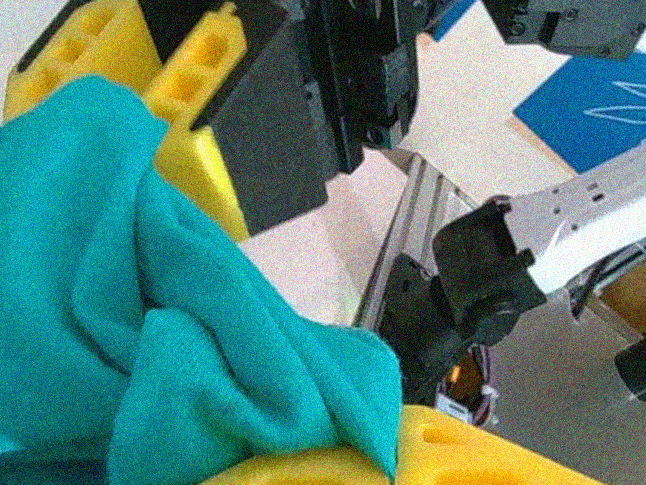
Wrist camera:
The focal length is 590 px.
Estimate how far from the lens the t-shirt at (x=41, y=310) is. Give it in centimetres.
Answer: 8.9
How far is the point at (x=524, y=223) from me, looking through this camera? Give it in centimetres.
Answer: 41.5
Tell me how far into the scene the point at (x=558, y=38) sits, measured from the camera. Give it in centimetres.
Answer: 22.7
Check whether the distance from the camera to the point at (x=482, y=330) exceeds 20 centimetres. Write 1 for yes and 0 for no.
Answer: 1
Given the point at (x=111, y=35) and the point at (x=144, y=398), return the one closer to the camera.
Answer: point at (x=144, y=398)
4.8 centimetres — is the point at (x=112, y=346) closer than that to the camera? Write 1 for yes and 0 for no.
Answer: 0
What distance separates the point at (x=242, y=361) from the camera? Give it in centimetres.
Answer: 7.5
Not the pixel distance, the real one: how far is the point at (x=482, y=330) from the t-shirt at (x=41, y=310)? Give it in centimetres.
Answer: 38.5
